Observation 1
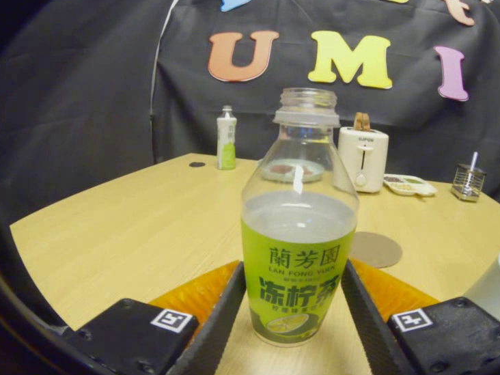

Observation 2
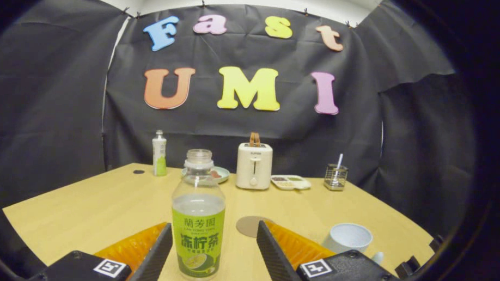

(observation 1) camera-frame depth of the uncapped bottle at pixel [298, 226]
Seen from the camera, the uncapped bottle at pixel [298, 226] lies at a depth of 9.2 centimeters.
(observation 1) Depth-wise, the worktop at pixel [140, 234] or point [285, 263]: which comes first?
Out of the worktop at pixel [140, 234] and point [285, 263], closest to the camera is point [285, 263].
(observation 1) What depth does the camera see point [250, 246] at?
The distance from the camera to point [250, 246] is 10.7 centimeters.
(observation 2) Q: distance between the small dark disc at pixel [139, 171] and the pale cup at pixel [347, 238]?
The small dark disc at pixel [139, 171] and the pale cup at pixel [347, 238] are 78.7 centimeters apart.
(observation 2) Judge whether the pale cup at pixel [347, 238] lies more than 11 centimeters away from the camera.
Yes.
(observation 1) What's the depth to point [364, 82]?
Relative to the camera, point [364, 82] sits at a depth of 63.6 centimeters.
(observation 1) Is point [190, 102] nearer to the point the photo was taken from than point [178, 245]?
No.
